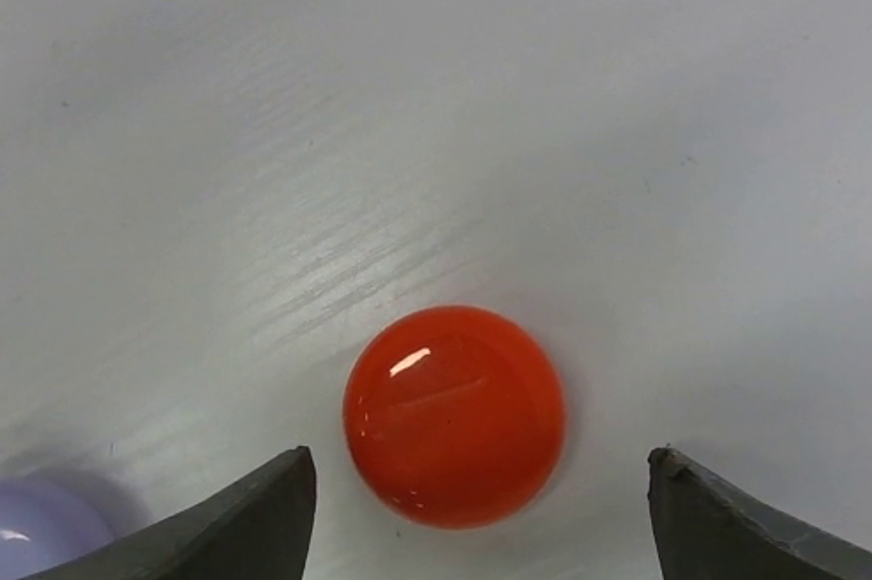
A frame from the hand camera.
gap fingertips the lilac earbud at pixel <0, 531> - 10.9 centimeters
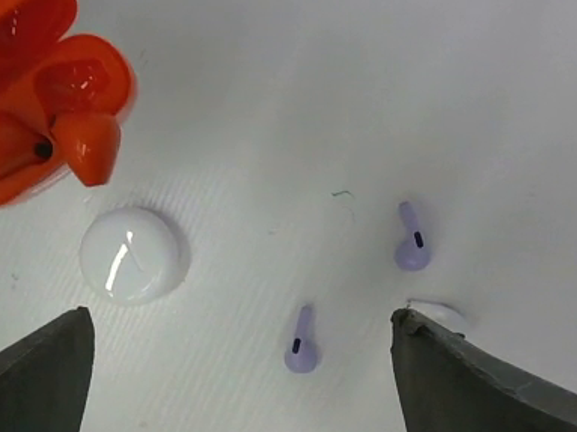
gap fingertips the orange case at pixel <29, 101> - 7.1 centimeters
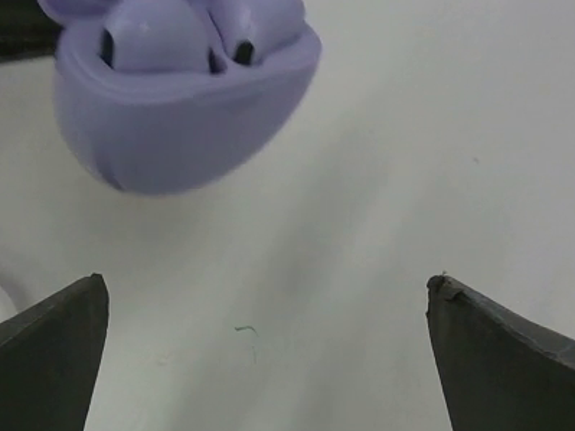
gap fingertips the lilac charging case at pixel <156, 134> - 7.4 centimeters
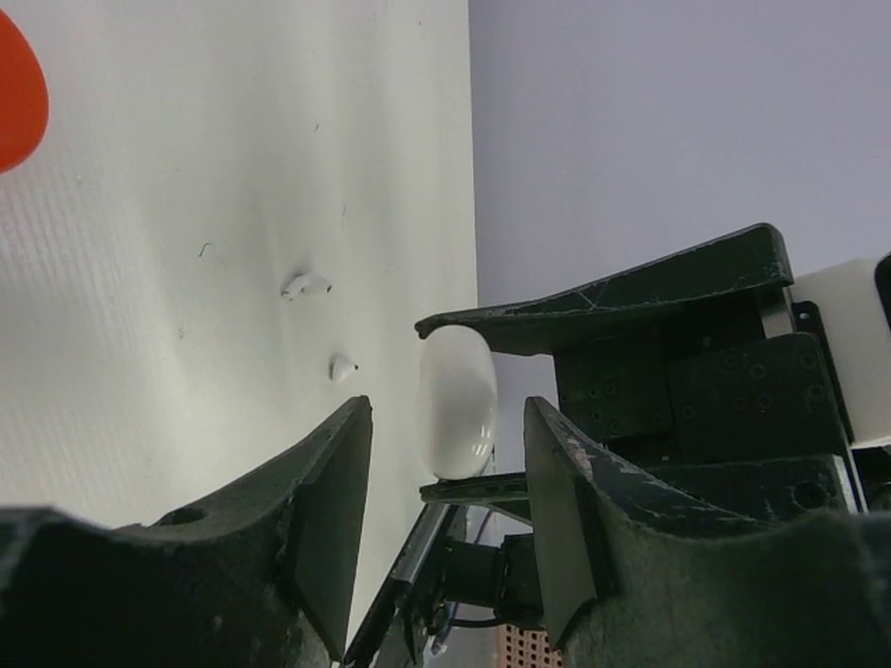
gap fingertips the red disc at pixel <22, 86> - 14.1 centimeters
